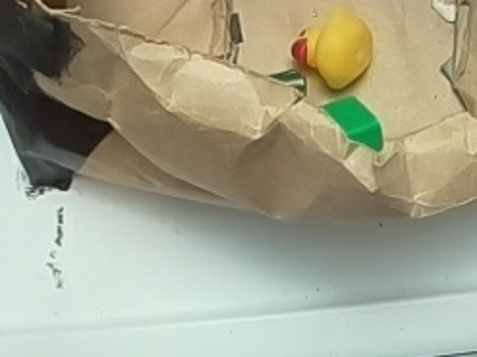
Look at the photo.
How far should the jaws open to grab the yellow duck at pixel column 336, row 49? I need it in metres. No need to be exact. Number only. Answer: 0.03
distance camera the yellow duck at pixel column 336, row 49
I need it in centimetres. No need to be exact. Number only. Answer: 27
